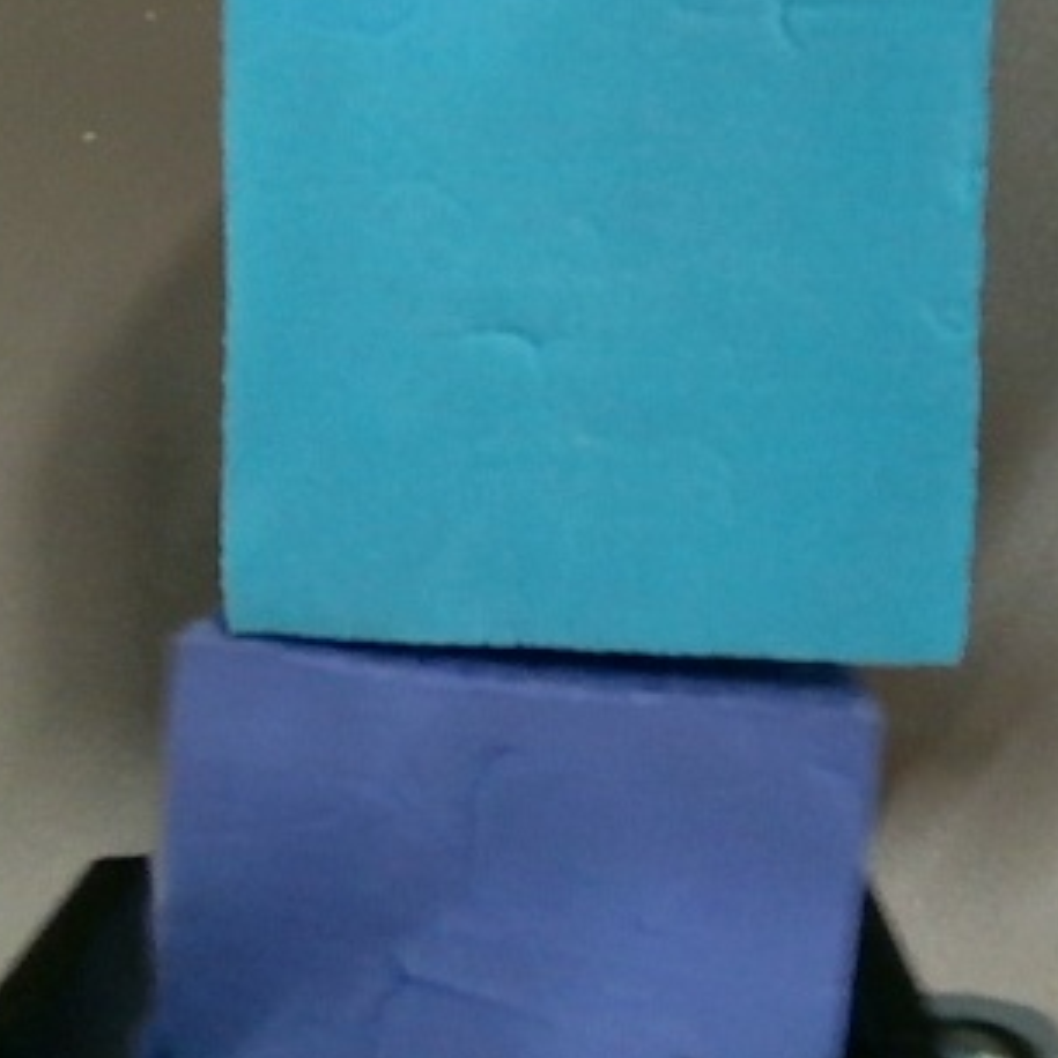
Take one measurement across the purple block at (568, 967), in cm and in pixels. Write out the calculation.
True size: about 5.7 cm
Endpoints: (155, 931), (849, 992)
Size in pixels = sqrt((849 - 155)^2 + (992 - 931)^2) = 697 px
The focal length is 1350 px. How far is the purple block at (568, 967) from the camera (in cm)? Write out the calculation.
Depth = focal length * true size / size in pixels = 1350 * 5.7 / 697 = 11.0 cm
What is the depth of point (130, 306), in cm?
16.6
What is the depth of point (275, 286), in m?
0.106
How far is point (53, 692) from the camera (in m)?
0.172
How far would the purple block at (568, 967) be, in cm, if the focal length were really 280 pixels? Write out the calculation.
Depth = focal length * true size / size in pixels = 280 * 5.7 / 697 = 2.3 cm
